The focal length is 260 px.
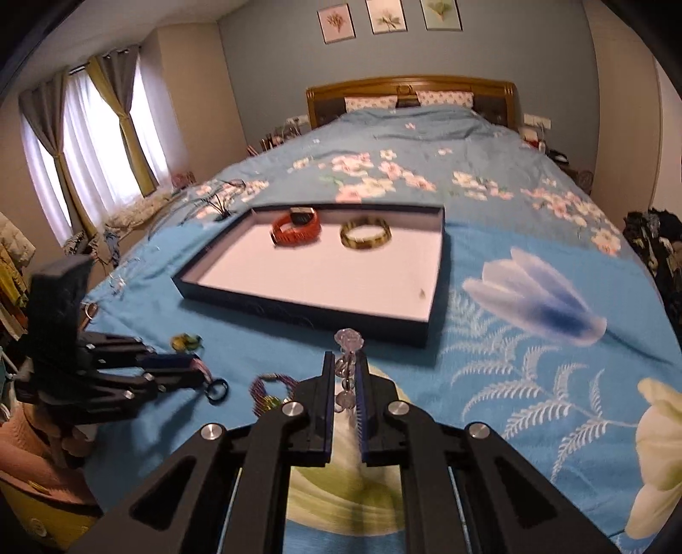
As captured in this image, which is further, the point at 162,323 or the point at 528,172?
the point at 528,172

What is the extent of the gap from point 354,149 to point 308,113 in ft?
5.776

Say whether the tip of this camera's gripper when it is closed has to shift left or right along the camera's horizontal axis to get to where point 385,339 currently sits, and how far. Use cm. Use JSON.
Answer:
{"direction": "right", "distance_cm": 3.2}

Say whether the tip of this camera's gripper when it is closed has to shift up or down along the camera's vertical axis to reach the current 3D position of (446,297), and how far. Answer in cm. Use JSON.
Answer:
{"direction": "up", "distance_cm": 3.5}

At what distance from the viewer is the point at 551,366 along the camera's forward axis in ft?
0.490

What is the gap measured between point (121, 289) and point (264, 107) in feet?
8.852

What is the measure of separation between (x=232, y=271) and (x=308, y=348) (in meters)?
0.170

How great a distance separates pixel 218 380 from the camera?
7.63 inches

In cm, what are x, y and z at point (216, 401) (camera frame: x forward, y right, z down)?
(18.1, -10.2, 8.5)

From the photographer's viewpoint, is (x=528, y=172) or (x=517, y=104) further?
(x=517, y=104)

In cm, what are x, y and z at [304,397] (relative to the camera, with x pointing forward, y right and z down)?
(8.5, -1.3, 3.5)

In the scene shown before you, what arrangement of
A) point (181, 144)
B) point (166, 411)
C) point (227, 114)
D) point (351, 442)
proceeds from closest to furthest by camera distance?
point (351, 442), point (166, 411), point (181, 144), point (227, 114)

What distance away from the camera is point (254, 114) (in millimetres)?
2231

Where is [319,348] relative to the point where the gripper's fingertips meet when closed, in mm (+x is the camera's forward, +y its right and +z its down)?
(79, -20, 6)

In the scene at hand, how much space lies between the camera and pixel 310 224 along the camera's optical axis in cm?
32.7

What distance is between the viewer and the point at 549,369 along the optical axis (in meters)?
0.149

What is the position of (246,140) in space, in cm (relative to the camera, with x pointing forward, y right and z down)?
(250.3, -111.9, -179.9)

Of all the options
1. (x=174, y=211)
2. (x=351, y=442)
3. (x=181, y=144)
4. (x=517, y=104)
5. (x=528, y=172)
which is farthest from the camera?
(x=181, y=144)

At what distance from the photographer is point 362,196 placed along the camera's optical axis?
55.1 cm

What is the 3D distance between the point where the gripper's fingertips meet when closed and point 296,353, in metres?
0.088

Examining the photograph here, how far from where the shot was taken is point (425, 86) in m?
1.475

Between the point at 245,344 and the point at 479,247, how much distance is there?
0.266 metres

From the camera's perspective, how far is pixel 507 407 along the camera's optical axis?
0.456ft

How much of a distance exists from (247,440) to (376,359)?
0.136 metres

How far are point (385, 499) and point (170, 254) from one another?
0.479m

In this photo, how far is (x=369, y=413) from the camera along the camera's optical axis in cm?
7.5

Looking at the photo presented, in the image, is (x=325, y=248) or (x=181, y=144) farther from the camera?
(x=181, y=144)
